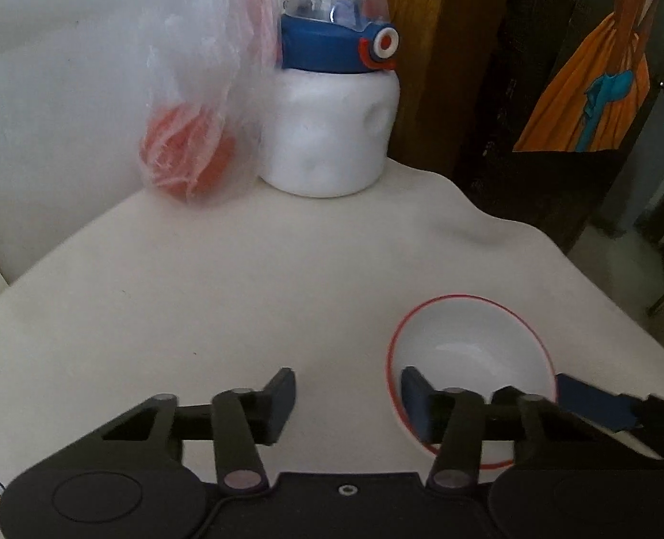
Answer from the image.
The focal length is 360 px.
Point <456, 147>: how much farther than point <520, 425>? Reply in plain English.
Along the optical axis, point <456, 147> lies beyond point <520, 425> by 40 cm.
30 cm: is point <371, 67> farther than that from the camera? Answer yes or no.
no
Between point <119, 66> and point <211, 22>, which is further from where the shot was taken? Reply in plain English.
Comparing point <119, 66> and point <211, 22>, the more distant object is point <119, 66>.
the depth at point <330, 22>? Reply in plain English.
Looking through the camera, point <330, 22> is about 18 cm away.
What distance is there between point <371, 67> and point <520, 425>? Reply in plain English.
Point <520, 425> lies at a distance from point <371, 67> of about 21 cm.
Find the distance between point <304, 314> and the camera. Reply in plain English.
Measured from the camera, point <304, 314> is 20 cm away.
